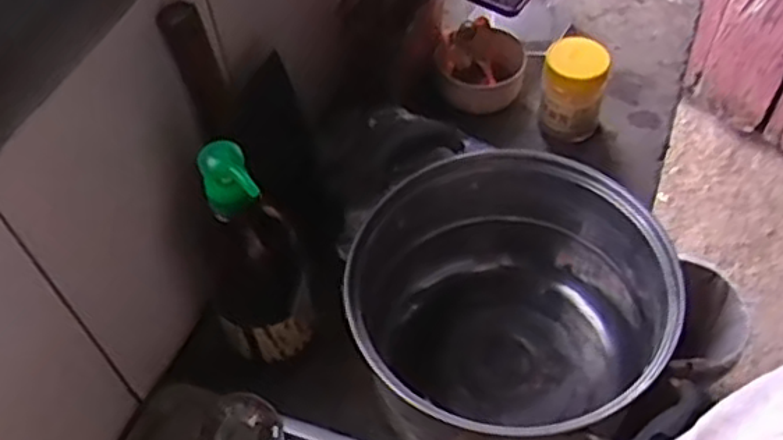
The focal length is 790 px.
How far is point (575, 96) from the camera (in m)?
0.91
